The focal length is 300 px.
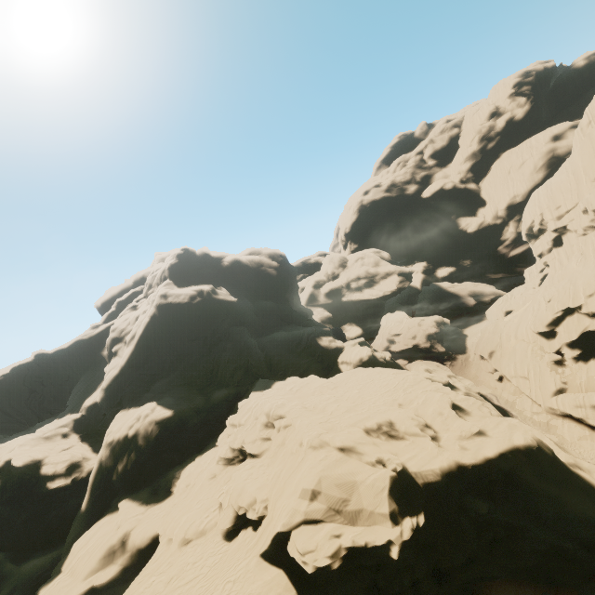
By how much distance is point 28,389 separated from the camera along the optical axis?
2083 inches

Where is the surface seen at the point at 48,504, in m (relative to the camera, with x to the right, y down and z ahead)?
(-27.79, 23.12, 33.25)

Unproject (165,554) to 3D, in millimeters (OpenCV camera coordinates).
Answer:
(-9852, 19252, 22281)

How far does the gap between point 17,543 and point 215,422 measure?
23.5m

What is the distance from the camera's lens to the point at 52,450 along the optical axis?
36031 millimetres

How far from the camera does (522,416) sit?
39344 millimetres

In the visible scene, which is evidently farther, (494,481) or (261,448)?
(261,448)

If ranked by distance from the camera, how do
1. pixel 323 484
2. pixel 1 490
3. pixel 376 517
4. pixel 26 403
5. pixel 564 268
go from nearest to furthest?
pixel 376 517 < pixel 323 484 < pixel 1 490 < pixel 564 268 < pixel 26 403

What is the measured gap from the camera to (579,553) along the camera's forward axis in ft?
66.2

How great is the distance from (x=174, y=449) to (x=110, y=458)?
6932 millimetres

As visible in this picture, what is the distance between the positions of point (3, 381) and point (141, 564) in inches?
1903

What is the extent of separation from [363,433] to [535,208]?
55691 mm

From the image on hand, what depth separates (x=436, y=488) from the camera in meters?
20.1

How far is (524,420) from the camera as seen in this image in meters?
38.7

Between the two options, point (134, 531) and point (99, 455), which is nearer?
point (134, 531)

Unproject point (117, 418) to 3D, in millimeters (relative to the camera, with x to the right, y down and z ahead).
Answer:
(-23224, 15663, 38406)

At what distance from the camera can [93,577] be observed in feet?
80.1

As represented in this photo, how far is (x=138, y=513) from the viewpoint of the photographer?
28500 mm

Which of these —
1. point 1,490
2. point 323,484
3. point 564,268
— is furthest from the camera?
point 564,268

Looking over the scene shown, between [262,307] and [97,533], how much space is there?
41.6 meters

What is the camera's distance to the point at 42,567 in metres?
29.8

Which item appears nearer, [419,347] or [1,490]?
[1,490]

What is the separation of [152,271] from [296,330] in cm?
3471
